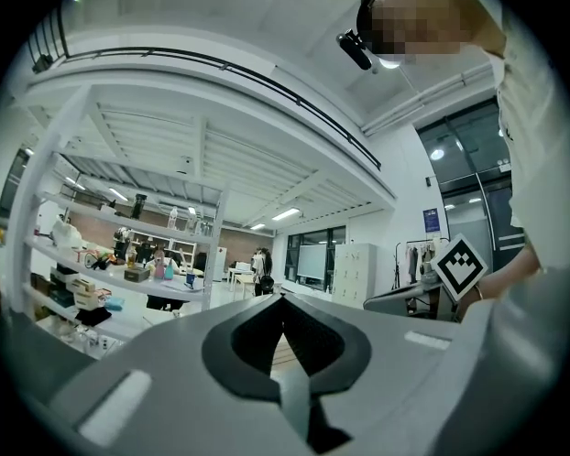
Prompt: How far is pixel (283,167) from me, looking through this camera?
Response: 2.28 m

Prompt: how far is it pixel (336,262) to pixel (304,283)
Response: 2.21 m

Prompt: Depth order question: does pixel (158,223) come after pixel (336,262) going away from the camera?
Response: yep

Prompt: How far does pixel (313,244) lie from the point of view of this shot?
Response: 5.09 m

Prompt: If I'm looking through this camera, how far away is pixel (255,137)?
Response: 1.71 m

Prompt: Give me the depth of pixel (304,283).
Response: 5.03 m

